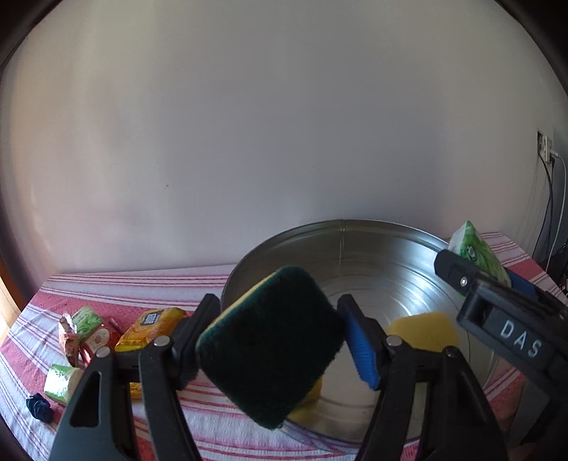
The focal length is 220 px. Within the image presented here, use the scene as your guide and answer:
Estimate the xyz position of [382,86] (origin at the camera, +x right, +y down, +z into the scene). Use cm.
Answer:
(14.1, -21.2, 21.3)

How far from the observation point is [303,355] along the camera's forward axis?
8.7 centimetres

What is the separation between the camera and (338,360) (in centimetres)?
17.5

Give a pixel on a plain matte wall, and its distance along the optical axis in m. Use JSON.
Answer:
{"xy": [249, 142], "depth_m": 0.256}

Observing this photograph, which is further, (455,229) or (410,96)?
(455,229)

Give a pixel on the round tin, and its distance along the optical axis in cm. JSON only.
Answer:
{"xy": [355, 248], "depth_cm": 29.7}

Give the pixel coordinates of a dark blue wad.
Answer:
(39,408)

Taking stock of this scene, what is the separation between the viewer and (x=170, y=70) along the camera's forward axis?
19.6cm

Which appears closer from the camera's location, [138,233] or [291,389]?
[291,389]

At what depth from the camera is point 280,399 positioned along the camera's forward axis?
7.6 cm

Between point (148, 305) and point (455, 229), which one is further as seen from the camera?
point (455, 229)

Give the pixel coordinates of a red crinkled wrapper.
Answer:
(98, 339)

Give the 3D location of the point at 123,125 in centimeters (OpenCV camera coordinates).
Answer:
(-23.2, -17.6, 22.7)

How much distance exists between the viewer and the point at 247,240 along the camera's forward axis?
0.323m

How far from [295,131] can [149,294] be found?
0.309 metres

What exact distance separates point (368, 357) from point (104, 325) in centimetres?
27.7

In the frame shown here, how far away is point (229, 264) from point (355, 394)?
0.866ft

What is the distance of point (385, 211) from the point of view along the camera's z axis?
305 millimetres

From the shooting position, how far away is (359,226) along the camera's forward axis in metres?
0.283

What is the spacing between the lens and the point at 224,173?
275 millimetres

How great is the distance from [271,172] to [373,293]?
0.203 m

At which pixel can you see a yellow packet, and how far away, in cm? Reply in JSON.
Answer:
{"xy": [153, 325], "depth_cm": 18.8}
